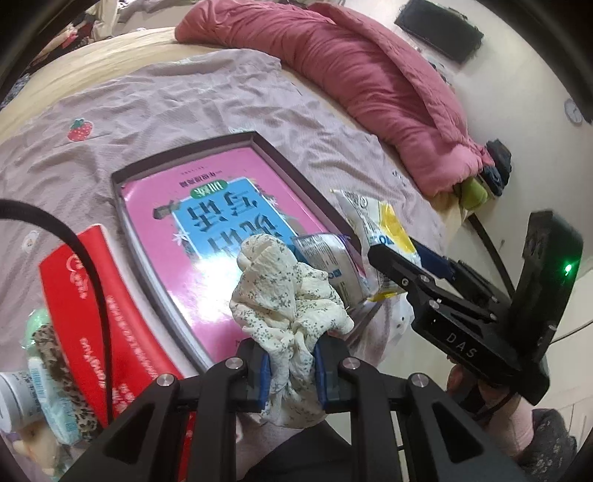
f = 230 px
the spot at (323, 264) compared to the spot at (313, 398), nearer:
The spot at (313, 398)
camera-to-spot at (119, 233) distance:
19.8 cm
the spot at (145, 90) / the spot at (323, 264) distance:
52.0 cm
line length the spot at (321, 338) to the spot at (378, 231):
11.0 cm
